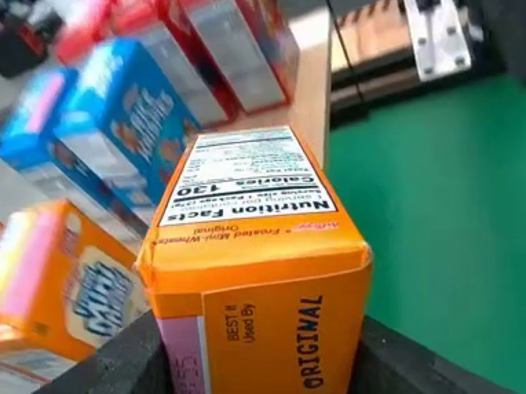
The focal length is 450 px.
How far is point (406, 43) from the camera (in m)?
0.530
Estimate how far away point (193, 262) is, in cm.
7.4
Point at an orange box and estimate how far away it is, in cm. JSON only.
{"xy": [255, 277], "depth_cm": 7.3}
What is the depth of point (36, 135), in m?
0.280
